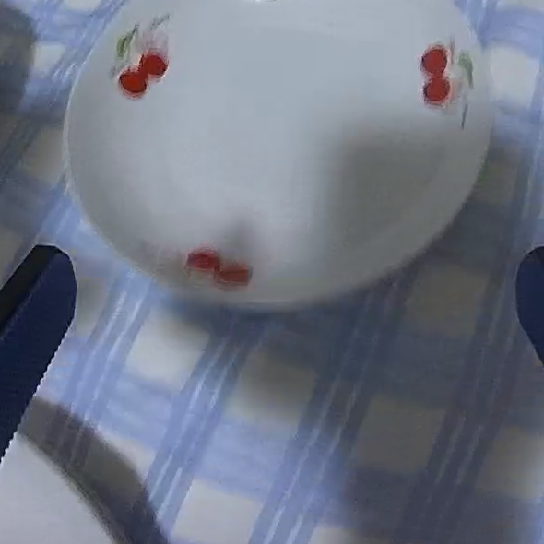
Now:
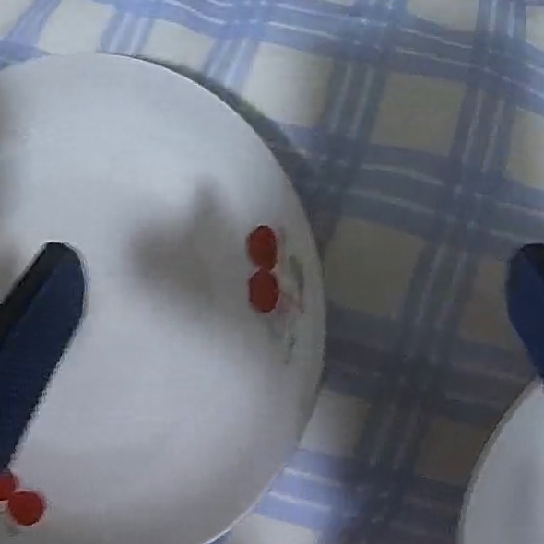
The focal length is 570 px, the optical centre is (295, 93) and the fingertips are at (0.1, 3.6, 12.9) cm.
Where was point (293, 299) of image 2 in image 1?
[464, 84]
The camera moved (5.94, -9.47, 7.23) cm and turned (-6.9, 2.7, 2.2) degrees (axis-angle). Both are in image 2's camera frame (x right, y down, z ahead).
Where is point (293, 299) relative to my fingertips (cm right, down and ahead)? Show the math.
Same point in image 1: (464, 84)
Lens distortion: small
Without the rotation = (464, 84) rotated by (6.9, -2.7, -2.2) degrees = (435, 9)
Parallax in y = 9 - 299 = -290 px
Pixels from centre = 9 - 93 = -84 px
Depth = (focal length * move down - pixels from centre * move ahead) / parallax = (570 * (-9.47) - (-84) * 7.23) / (-290) = (-5397.9 - (-607.32)) / (-290) = -4790.58 / (-290) = 16.5 cm
Right of the camera: about -0.1 cm
Down from the camera: about 6.3 cm
From the fingertips = (right, down, depth) - fingertips = (-0.1, 6.3, 16.5) - (0.1, 3.6, 12.9) = (-0.2, 2.7, 3.6) cm
If I closed now, would that point be between the fingertips? no
